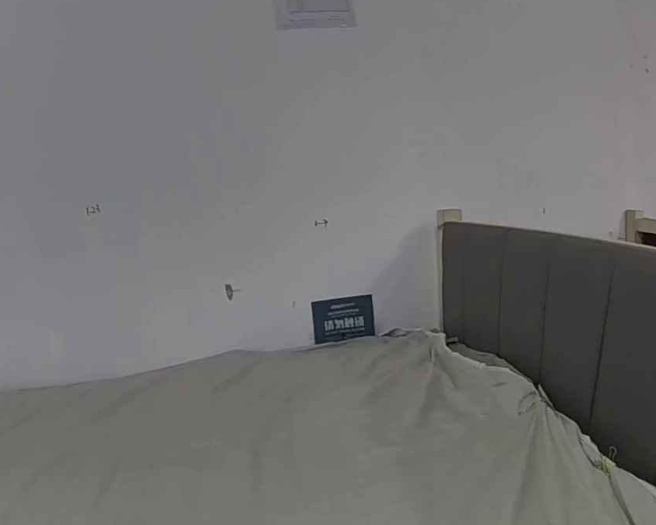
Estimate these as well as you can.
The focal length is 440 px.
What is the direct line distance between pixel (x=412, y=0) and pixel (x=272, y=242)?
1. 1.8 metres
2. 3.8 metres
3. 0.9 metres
3
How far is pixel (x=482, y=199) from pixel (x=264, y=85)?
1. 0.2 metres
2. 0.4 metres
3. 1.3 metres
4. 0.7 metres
4
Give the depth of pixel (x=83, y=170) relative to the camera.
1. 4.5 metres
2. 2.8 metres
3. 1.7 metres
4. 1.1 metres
4
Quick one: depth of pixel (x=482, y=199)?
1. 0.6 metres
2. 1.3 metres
2
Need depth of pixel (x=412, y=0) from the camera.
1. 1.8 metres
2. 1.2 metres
2
